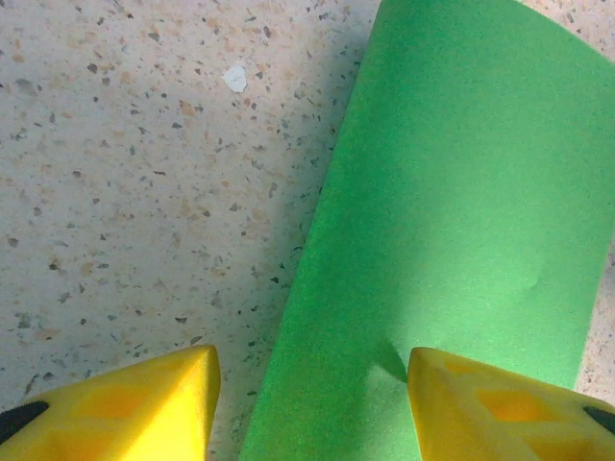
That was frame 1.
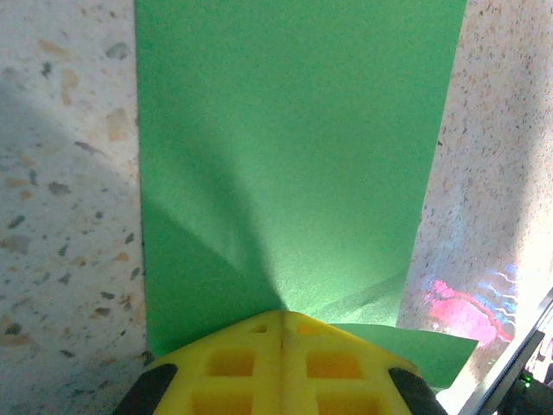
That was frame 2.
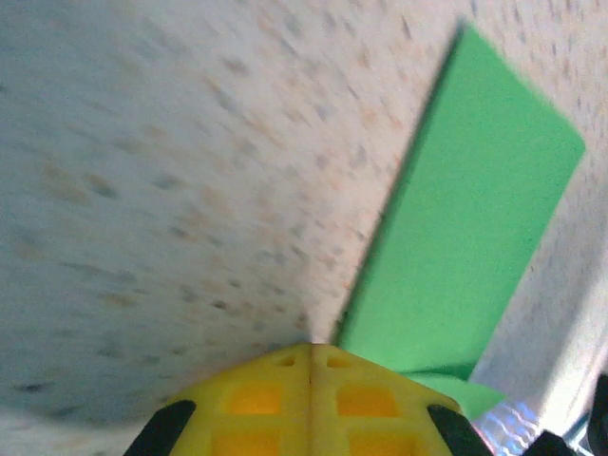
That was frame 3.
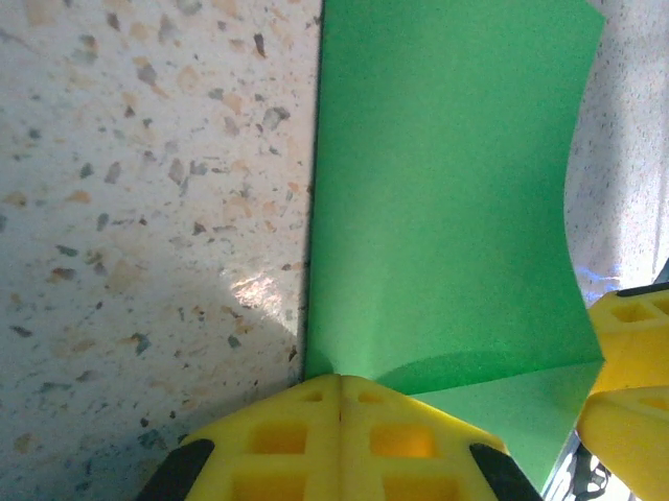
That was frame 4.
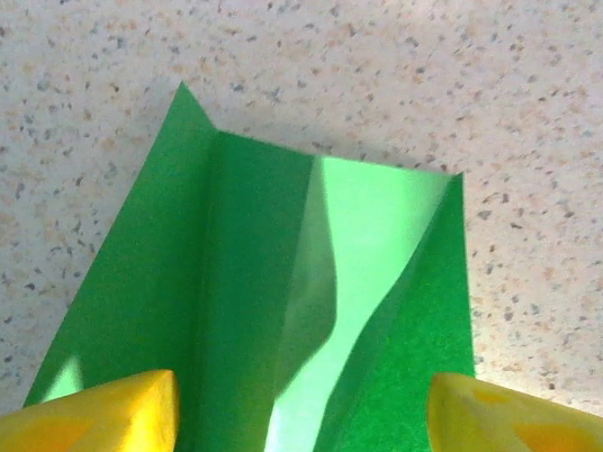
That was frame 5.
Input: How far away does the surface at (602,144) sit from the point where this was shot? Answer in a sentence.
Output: Seen from the camera, the surface at (602,144) lies at a depth of 16.0 centimetres.
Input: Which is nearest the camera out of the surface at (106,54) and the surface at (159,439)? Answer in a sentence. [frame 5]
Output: Between the surface at (106,54) and the surface at (159,439), the one that comes first in depth is the surface at (159,439).
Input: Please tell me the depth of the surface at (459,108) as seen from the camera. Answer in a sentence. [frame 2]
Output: The distance between the lens and the surface at (459,108) is 13.0 centimetres.
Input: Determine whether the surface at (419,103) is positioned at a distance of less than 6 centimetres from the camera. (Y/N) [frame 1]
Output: N.
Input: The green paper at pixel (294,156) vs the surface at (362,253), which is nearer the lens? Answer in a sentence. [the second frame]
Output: Of the green paper at pixel (294,156) and the surface at (362,253), the lower depth value goes to the green paper at pixel (294,156).
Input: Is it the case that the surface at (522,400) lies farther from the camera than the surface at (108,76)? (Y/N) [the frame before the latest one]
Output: Y.
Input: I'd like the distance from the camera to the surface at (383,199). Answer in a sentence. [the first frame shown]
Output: From the lens, the surface at (383,199) is about 9.6 centimetres away.
